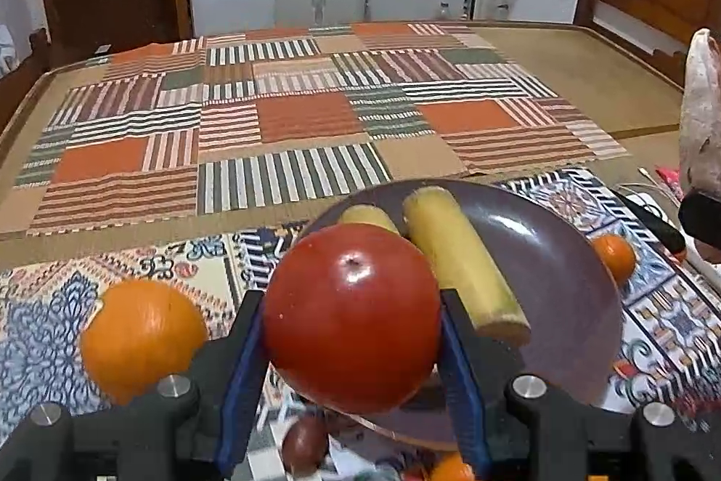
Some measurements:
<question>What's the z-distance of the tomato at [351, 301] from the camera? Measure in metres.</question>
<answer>0.095 m</answer>
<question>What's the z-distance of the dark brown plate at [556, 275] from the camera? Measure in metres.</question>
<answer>0.256 m</answer>
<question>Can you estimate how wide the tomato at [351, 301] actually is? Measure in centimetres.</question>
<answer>4.2 cm</answer>
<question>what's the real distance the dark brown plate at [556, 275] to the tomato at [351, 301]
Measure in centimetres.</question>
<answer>20.7 cm</answer>
